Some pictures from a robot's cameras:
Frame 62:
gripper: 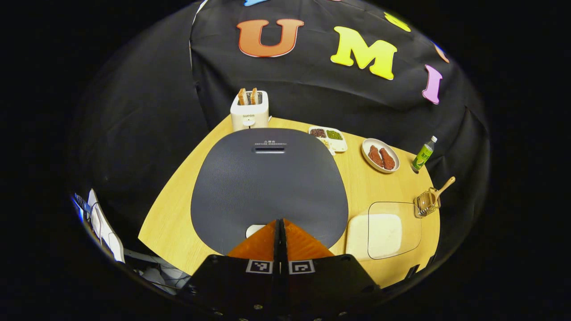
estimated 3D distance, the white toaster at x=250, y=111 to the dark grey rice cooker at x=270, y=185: 11.9 inches.
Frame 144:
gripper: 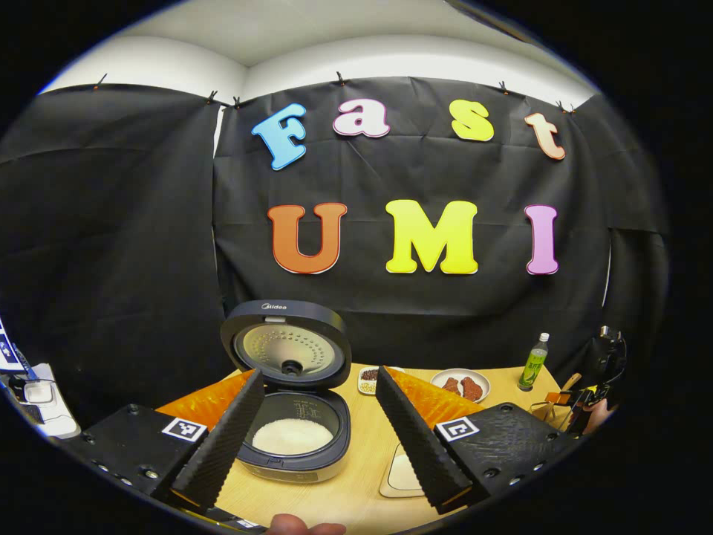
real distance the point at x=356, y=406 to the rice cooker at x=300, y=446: 9.3 inches.
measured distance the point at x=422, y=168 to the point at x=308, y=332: 29.5 inches.
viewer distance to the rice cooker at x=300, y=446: 12.7 inches.
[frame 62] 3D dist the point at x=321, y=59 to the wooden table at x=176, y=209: 33.3 inches.
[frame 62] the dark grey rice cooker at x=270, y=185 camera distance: 6.9 inches.
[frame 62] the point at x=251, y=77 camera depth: 22.6 inches.
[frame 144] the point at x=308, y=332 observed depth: 13.9 inches.
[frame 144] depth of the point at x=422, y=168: 30.6 inches.
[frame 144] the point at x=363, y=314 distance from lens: 33.7 inches.
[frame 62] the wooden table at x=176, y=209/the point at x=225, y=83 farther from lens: The point at x=225, y=83.
